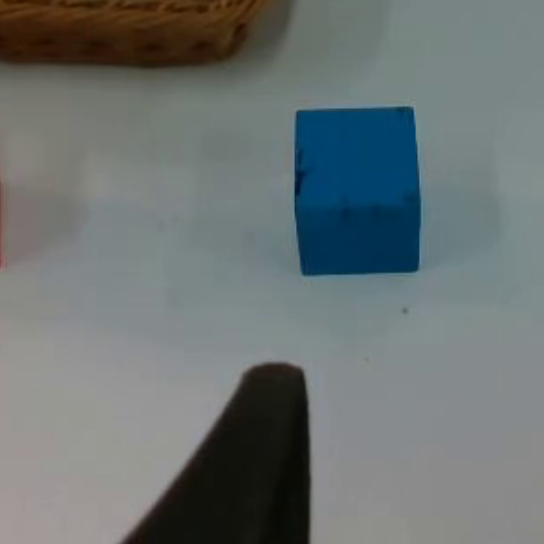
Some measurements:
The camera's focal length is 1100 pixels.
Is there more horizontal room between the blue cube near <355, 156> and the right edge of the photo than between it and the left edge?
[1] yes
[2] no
2
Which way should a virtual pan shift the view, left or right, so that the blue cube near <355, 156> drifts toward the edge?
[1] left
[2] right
1
